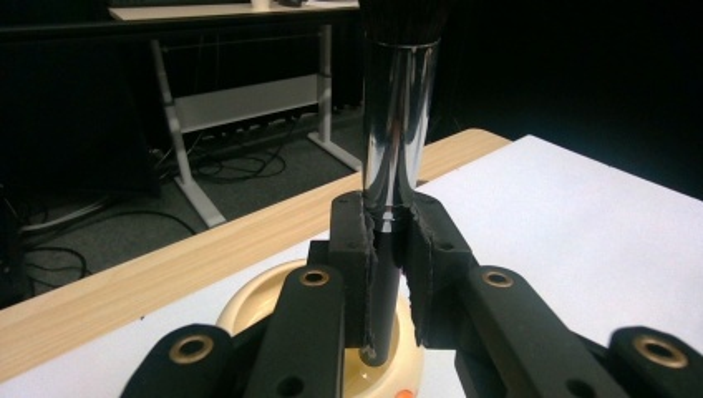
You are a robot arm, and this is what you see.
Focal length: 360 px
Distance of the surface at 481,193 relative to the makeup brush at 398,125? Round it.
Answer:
40 cm
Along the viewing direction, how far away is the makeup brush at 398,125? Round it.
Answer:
8 cm
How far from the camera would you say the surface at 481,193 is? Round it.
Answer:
45 cm
